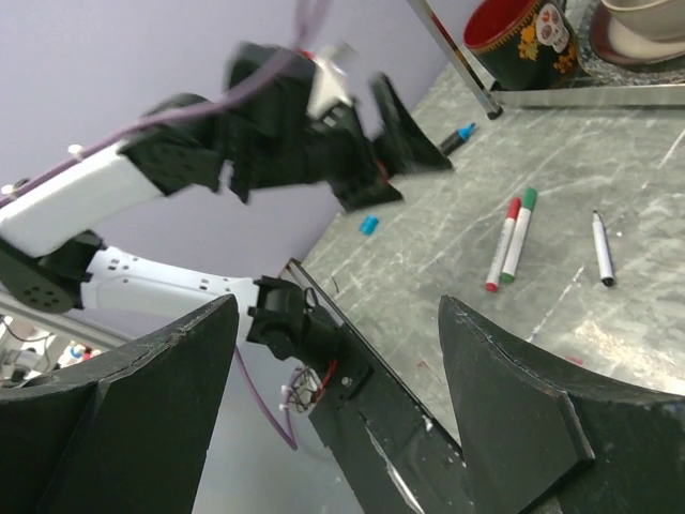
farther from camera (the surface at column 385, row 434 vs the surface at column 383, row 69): The surface at column 383, row 69
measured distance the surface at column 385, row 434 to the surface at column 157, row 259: 21 in
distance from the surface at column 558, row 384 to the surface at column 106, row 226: 31 in
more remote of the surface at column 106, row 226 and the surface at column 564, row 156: The surface at column 106, row 226
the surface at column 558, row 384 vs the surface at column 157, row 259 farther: The surface at column 157, row 259
